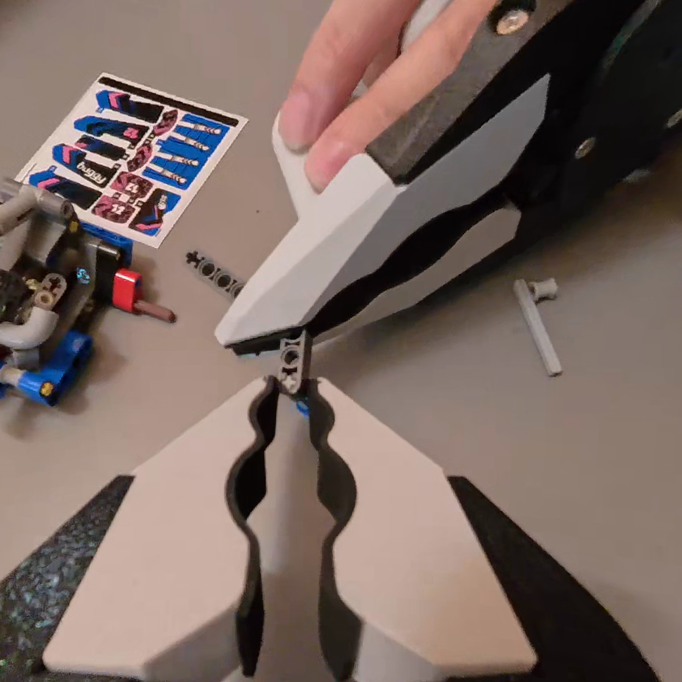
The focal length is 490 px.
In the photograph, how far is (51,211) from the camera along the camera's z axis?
0.578 feet

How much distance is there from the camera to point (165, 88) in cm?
26.2

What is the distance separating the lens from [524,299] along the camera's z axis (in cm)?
19.6

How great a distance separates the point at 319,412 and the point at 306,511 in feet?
0.186

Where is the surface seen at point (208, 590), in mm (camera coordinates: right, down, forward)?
(-20, 38, 66)

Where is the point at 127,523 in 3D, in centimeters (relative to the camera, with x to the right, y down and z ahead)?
(-3.7, 3.2, 7.7)

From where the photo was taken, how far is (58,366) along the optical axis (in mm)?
174

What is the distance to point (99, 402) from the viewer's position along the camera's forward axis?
18.0cm

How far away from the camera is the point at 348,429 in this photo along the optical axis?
0.109 meters

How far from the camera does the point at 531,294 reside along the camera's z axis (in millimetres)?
198

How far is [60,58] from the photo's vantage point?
0.275 m
